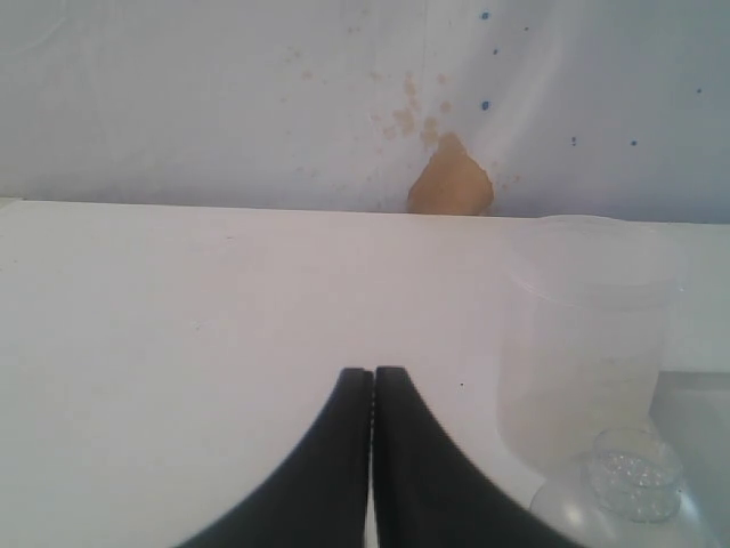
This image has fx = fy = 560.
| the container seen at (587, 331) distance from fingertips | 8.2 in |
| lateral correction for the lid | 5.0 in to the right |
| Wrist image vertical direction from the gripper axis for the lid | down |
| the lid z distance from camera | 10.8 in |
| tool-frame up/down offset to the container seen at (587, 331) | 2.8 in down |
